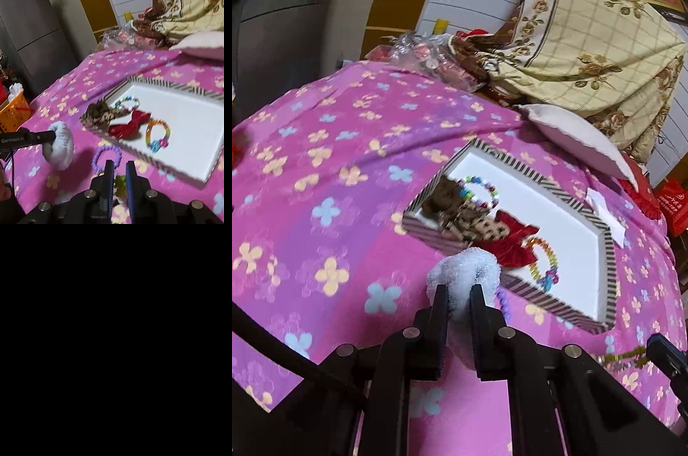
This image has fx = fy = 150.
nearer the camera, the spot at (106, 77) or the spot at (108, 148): The spot at (108, 148)
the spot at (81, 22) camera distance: 144.7 centimetres
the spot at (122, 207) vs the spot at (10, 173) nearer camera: The spot at (122, 207)
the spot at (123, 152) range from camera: 29.8 centimetres
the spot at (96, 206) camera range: 6.5 centimetres
